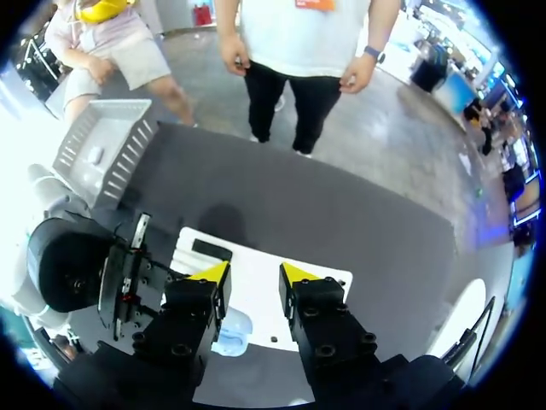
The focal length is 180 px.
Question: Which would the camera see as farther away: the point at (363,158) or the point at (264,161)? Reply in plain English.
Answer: The point at (363,158) is deeper.

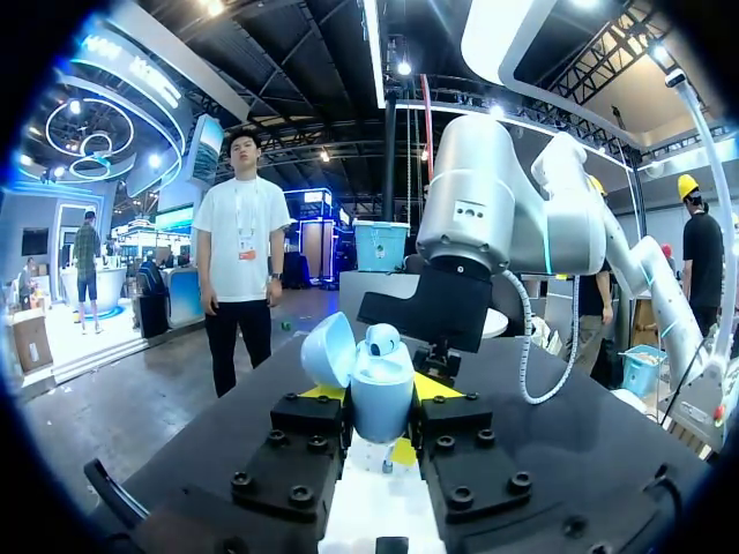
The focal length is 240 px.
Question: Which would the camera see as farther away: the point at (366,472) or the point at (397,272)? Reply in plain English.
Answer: The point at (397,272) is deeper.

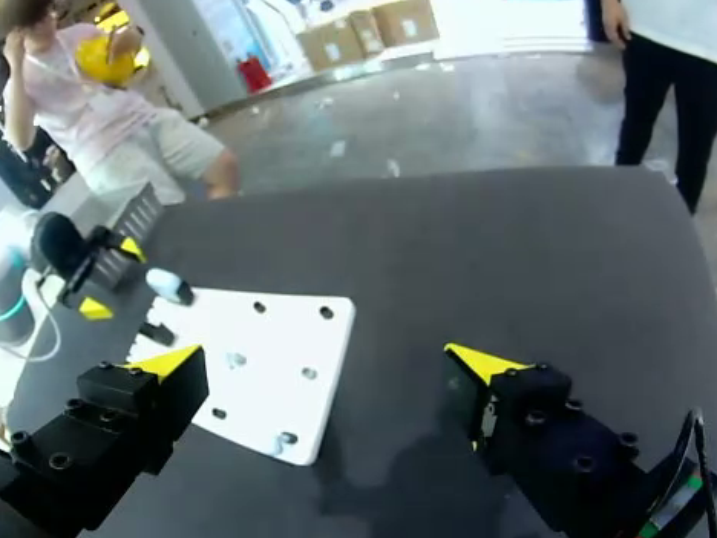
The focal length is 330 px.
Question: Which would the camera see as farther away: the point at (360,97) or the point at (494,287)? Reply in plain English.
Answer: The point at (360,97) is deeper.

